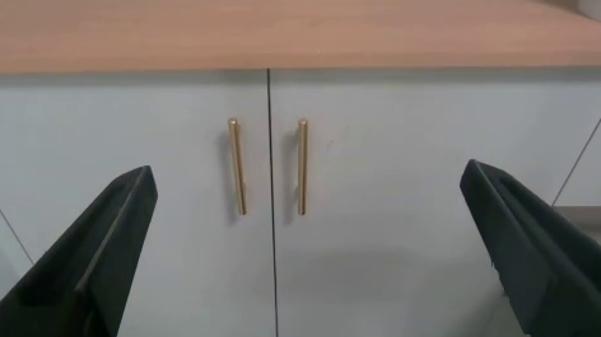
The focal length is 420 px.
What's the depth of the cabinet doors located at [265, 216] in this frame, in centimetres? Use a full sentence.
The camera is separated from the cabinet doors located at [265, 216] by 60.5cm.

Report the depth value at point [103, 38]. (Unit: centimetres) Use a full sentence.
Point [103, 38] has a depth from the camera of 46.9cm.

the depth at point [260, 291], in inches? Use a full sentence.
The distance between the lens and point [260, 291] is 28.7in.

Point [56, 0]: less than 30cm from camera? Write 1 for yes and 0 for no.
0

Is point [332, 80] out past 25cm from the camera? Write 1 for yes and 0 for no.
1

